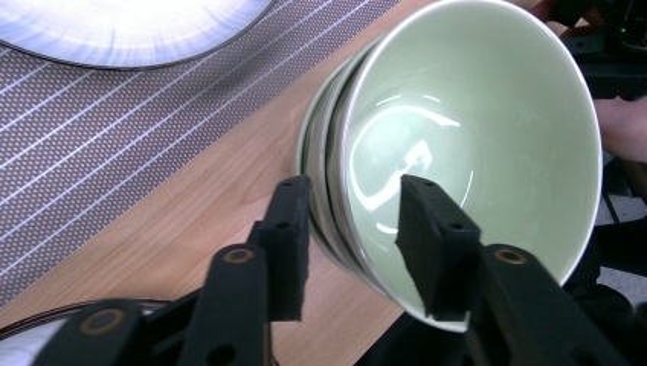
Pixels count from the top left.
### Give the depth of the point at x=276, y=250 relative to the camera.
Roughly 2.9 in.

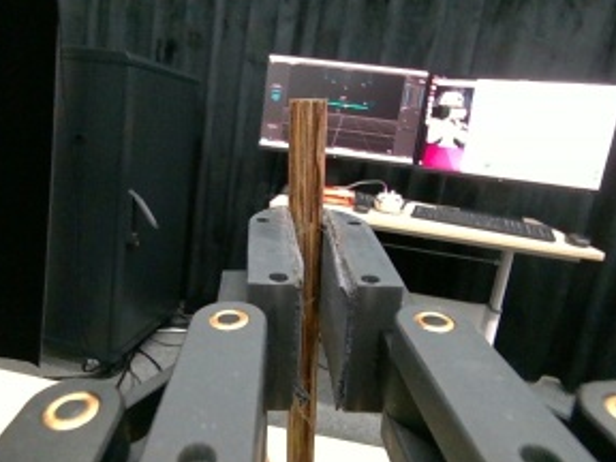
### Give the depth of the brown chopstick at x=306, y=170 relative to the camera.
Roughly 4.0 in.

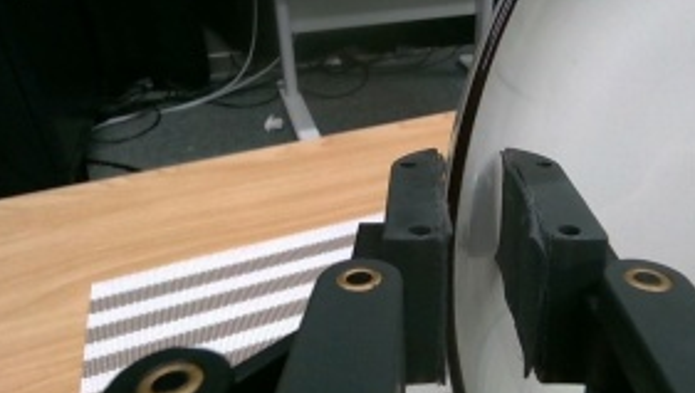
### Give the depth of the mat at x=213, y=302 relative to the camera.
Roughly 13.1 in.

